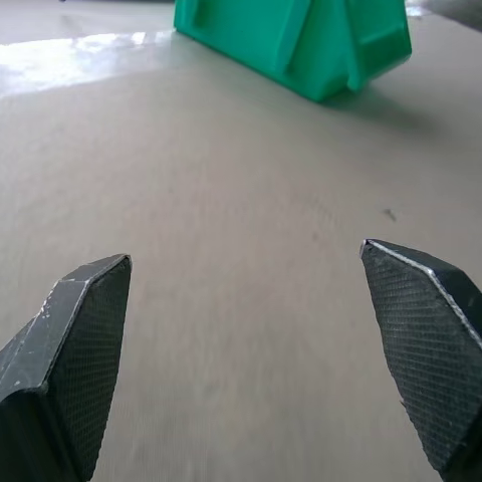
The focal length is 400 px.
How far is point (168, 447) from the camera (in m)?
0.104
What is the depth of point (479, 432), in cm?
6.1
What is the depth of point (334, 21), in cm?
24.1
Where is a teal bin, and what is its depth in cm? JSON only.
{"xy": [321, 47], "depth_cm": 25.6}
